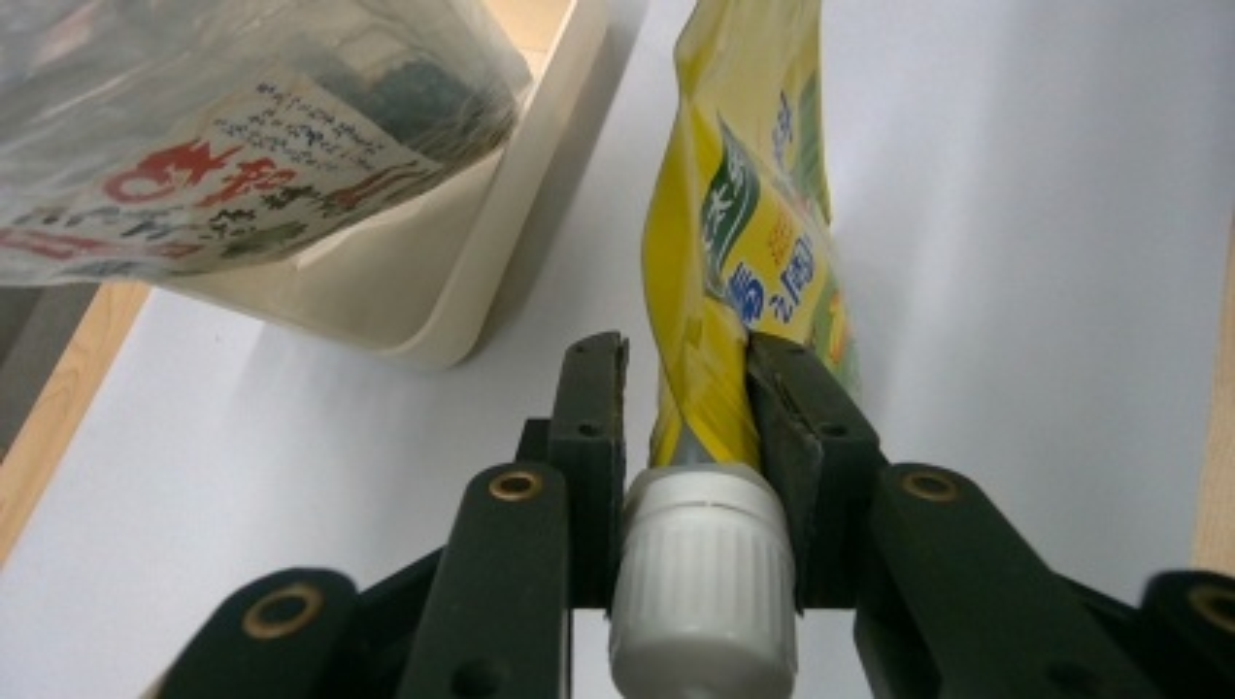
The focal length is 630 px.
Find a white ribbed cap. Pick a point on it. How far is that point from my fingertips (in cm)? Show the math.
Where the fingertips would meet: at (671, 391), depth ≈ 11.4 cm
White ribbed cap: at (706, 581), depth ≈ 7.2 cm
Ahead = object depth − fingertip depth = 7.2 − 11.4 = -4.2 cm
Right of the fingertips ≈ 0.0 cm
Down from the fingertips ≈ 1.9 cm
Distance = √(ahead² + right² + down²) = √((-4.2)² + 0.0² + 1.9²) = 4.6 cm
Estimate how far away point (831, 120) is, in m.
0.288
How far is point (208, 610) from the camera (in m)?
0.291
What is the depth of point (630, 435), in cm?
26.9
